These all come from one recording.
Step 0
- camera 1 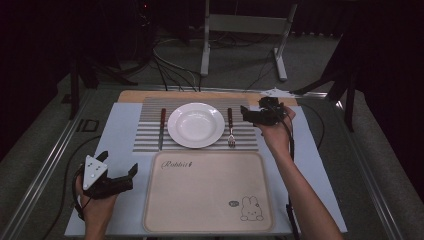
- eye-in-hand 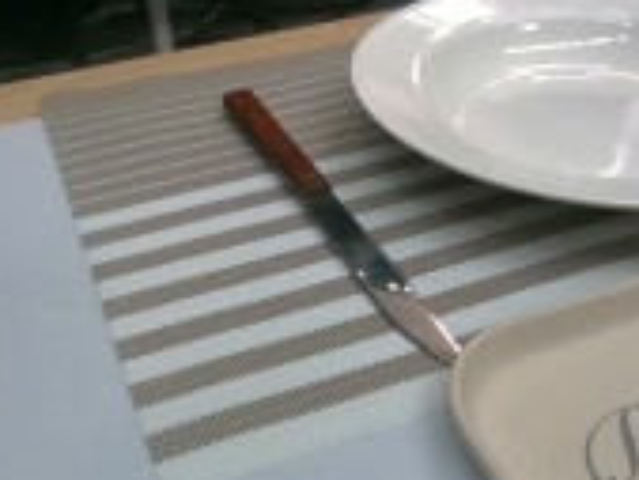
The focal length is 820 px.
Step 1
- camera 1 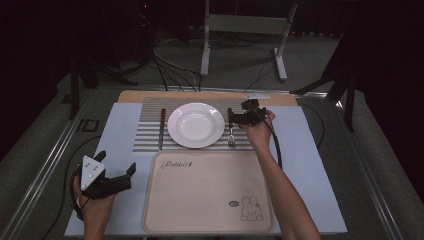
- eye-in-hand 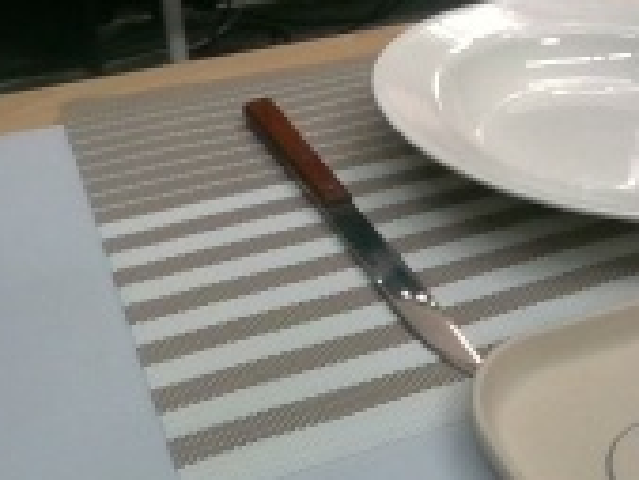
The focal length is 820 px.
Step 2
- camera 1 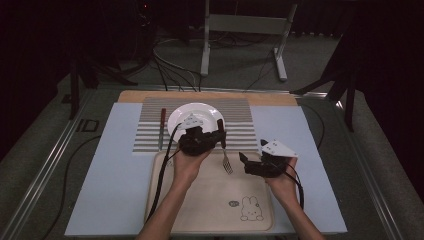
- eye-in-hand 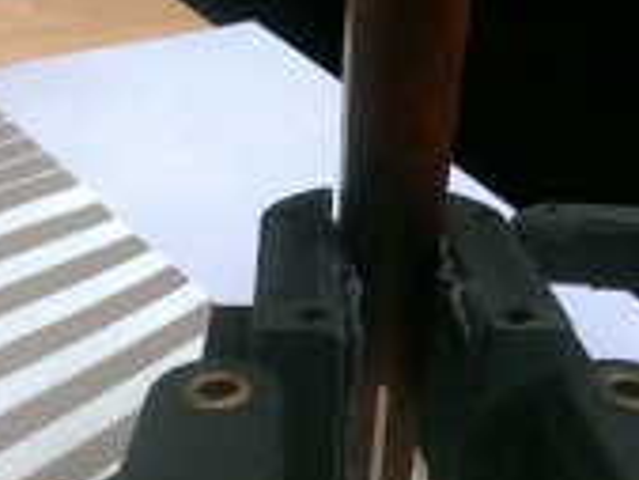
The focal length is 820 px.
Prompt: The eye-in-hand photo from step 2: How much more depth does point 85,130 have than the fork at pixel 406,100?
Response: Close to 303 mm.

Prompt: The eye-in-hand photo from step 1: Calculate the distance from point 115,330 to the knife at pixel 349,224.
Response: Approximately 100 mm.

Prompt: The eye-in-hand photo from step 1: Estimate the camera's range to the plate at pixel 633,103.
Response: Looks like 397 mm.

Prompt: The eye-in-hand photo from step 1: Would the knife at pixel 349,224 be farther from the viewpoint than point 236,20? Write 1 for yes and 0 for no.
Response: 0

